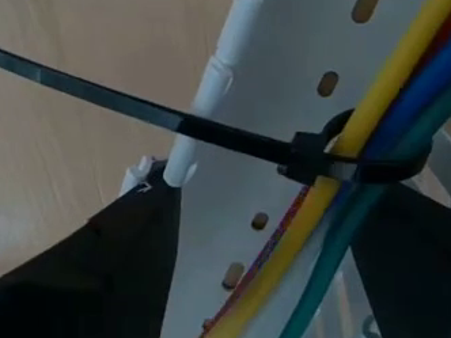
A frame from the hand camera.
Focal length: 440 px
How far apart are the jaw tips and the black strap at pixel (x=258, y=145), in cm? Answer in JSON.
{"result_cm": 3.0}
